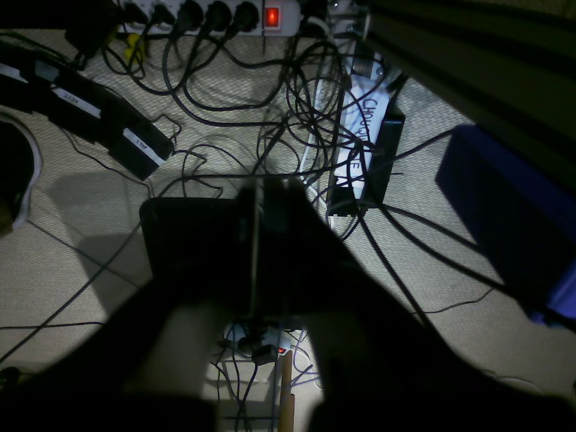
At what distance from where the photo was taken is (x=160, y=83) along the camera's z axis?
0.634 m

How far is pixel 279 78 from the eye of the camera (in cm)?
62.2

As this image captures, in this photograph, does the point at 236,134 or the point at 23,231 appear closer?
the point at 236,134

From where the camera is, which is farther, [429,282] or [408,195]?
[429,282]

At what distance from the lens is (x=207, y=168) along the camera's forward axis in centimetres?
73.3

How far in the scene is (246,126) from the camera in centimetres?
67.4

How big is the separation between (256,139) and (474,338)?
0.938m

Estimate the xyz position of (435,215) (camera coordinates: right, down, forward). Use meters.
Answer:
(0.355, -0.002, 0.802)

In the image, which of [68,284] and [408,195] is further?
[68,284]

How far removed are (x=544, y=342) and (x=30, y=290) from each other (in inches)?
63.46

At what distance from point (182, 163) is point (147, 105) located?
5.38 inches

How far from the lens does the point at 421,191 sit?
768 mm

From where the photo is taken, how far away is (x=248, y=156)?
71.2cm

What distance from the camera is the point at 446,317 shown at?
101.4cm

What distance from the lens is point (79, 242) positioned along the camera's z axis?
84.3 centimetres

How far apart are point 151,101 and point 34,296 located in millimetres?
763

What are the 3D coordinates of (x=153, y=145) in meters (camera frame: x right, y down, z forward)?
(-0.272, -0.143, 0.648)
